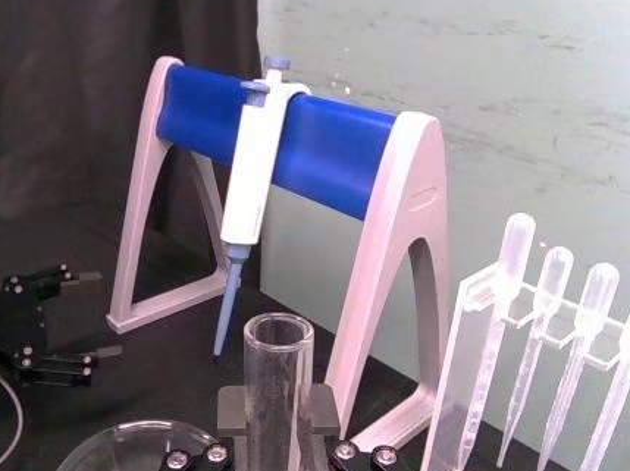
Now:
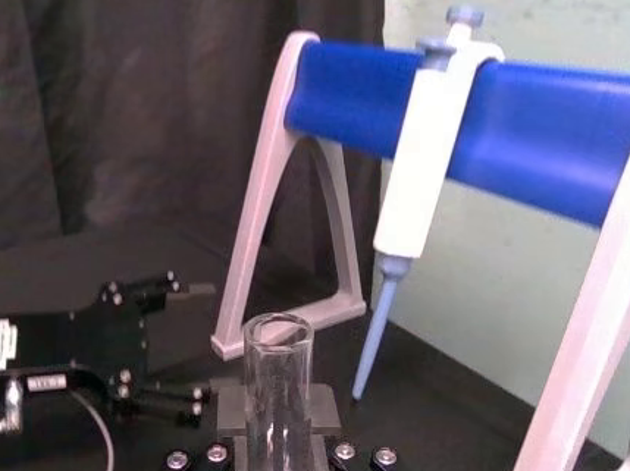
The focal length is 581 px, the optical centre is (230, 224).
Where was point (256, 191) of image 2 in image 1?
[137, 191]
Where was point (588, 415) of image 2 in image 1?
[361, 354]
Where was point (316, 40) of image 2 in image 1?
[179, 63]
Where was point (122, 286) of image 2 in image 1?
[22, 278]
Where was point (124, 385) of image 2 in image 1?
[27, 357]
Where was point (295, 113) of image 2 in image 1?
[164, 126]
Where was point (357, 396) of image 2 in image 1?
[217, 354]
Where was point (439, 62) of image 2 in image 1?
[258, 99]
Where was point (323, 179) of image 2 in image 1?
[196, 177]
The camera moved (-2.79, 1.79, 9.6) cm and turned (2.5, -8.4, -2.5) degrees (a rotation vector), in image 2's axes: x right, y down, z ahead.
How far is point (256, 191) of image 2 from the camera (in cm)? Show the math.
In image 1: (137, 191)
Lens distortion: small
Without the rotation = (137, 191) rotated by (-2.5, 8.4, 2.5) degrees = (224, 215)
Disparity in x = 224 - 256 = -32 px
Pixels from centre = 224 - 230 = -6 px
Depth = (focal length * move right - pixels from centre * move ahead) / disparity = (581 * (-2.79) - (-6) * 9.6) / (-32) = (-1620.99 - (-57.6)) / (-32) = -1563.39 / (-32) = 48.9 cm
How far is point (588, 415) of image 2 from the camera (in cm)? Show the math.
In image 1: (361, 354)
Lens distortion: small
Without the rotation = (361, 354) rotated by (-2.5, 8.4, 2.5) degrees = (449, 395)
Disparity in x = 449 - 588 = -139 px
Pixels from centre = 449 - 230 = 219 px
Depth = (focal length * move right - pixels from centre * move ahead) / disparity = (581 * (-2.79) - 219 * 9.6) / (-139) = (-1620.99 - 2102.4) / (-139) = -3723.39 / (-139) = 26.8 cm
